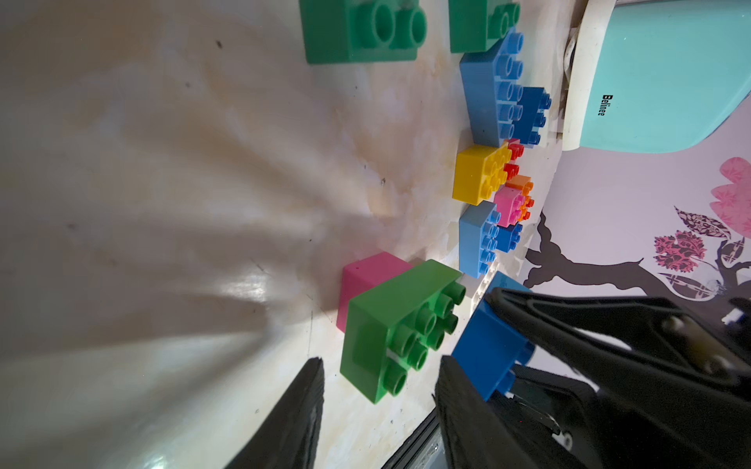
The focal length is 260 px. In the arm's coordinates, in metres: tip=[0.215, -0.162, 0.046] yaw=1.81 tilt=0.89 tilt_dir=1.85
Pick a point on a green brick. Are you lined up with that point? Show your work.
Green brick: pixel (390, 325)
Where the gripper would land, going straight down: (377, 373)
Gap right in the picture ≈ 0.002 m
Gap up in the picture ≈ 0.023 m
Picture right, in the arm's axes = (cos(yaw), sin(yaw)) = (cos(1.81), sin(1.81)) = (-0.237, 0.972)
Picture up, in the arm's axes = (-sin(yaw), cos(yaw)) = (-0.972, -0.237)
Move = gap right * picture right + gap up * picture up = 0.002 * (-0.237, 0.972) + 0.023 * (-0.972, -0.237) = (-0.023, -0.004) m
Target = tip + move = (0.215, -0.162) + (-0.023, -0.004) = (0.192, -0.166) m
Length of the move = sqrt((-0.023)^2 + (-0.004)^2) = 0.023 m
Lined up (within 0.02 m)? 0.023 >= 0.02, so no
